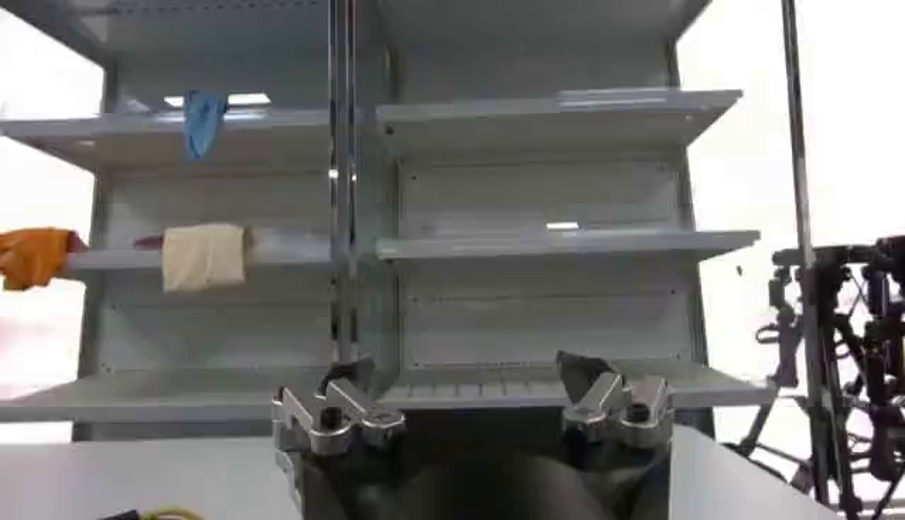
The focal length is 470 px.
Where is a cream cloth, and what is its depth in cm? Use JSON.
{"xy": [202, 247], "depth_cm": 111.0}
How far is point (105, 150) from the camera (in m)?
1.316
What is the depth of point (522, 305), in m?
1.449
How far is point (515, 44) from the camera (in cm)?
151.3
